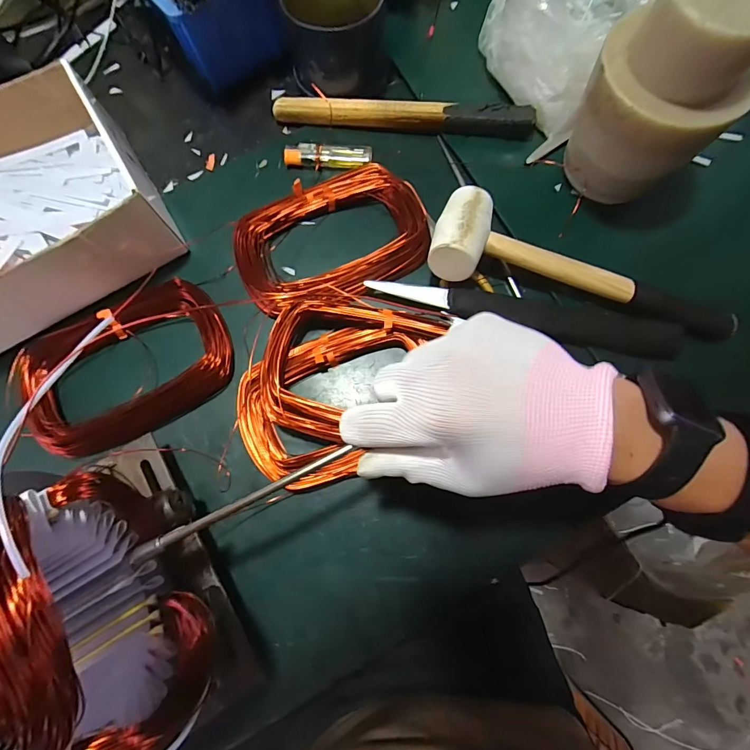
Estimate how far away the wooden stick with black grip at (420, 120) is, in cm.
39.7
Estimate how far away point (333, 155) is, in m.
0.390
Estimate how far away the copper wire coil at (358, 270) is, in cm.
36.8
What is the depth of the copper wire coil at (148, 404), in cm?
34.3
